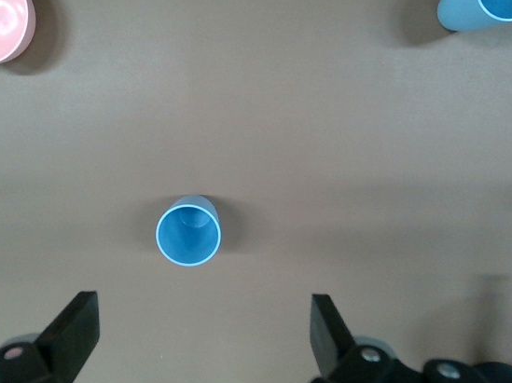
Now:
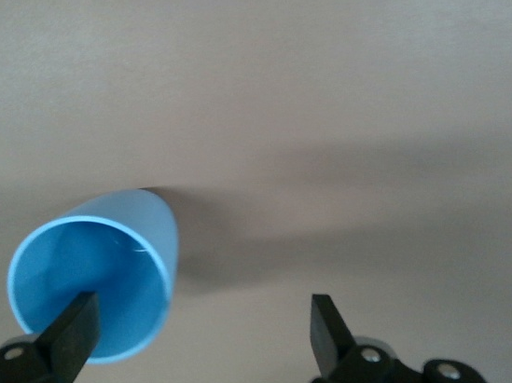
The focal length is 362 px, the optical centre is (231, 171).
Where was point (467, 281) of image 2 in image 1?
[361, 262]
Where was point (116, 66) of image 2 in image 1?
[198, 134]
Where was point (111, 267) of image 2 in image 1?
[183, 232]
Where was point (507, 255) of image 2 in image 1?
[381, 251]
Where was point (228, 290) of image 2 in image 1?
[237, 253]
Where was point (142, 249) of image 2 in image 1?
[196, 226]
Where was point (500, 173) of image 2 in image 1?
[380, 209]
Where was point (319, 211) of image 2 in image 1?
[289, 217]
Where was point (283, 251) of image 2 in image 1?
[268, 235]
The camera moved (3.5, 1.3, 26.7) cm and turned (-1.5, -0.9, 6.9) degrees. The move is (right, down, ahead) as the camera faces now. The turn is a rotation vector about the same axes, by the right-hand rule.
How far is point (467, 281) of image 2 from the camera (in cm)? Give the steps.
In image 1: (361, 262)
Lens distortion: small
Corrected for the turn = (361, 262) rotated by (1.5, 0.9, -6.9) degrees = (376, 236)
Shift in x = 376 - 467 = -91 px
Pixels from centre = 376 - 231 = 145 px
Depth = (focal length · move right - pixels from centre · move ahead) / shift = (362 · 3.5 - 145 · 26.7) / (-91) = (1267 - 3871.5) / (-91) = -2604.5 / (-91) = 28.6 cm
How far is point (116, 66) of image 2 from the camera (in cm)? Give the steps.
In image 1: (198, 134)
Lens distortion: small
Corrected for the turn = (198, 134) rotated by (1.5, 0.9, -6.9) degrees = (199, 128)
Shift in x = 199 - 116 = 83 px
Pixels from centre = 199 - 231 = -32 px
Depth = (focal length · move right - pixels from centre · move ahead) / shift = (362 · 3.5 - (-32) · 26.7) / 83 = (1267 - (-854.4)) / 83 = 2121.4 / 83 = 25.6 cm
